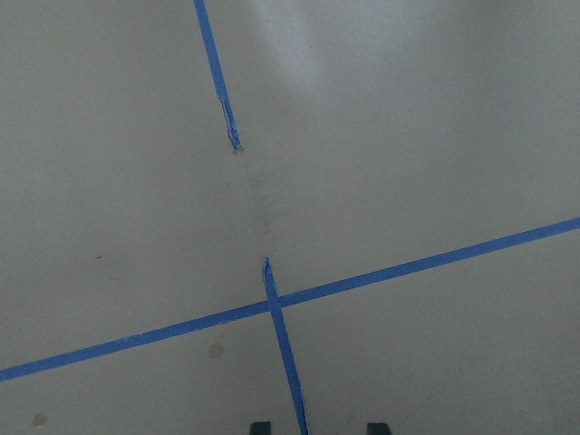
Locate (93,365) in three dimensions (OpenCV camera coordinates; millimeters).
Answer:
(-171, 127, 367)

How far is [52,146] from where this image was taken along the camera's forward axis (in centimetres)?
39.6

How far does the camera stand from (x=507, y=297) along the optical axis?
380 millimetres

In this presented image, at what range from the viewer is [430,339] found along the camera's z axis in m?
0.37

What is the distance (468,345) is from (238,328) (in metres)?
0.20

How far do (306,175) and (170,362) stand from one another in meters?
0.21

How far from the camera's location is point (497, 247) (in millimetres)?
387

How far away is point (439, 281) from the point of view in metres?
0.38

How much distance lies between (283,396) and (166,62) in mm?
331

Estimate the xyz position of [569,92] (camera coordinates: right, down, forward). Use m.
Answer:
(0.273, -0.124, 0.410)

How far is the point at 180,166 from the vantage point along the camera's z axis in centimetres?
39.5

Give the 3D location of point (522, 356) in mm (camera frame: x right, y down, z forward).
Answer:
(205, 121, 372)

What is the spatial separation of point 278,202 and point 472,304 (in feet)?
0.65

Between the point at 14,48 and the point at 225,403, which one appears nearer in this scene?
the point at 225,403

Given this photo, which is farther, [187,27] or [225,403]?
[187,27]

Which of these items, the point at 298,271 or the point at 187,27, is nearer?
the point at 298,271

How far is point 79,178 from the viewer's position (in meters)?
0.39

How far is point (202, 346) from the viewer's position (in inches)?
14.59

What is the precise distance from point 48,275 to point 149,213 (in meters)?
0.10

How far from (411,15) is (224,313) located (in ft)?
1.12

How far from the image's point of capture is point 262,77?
16.11 inches
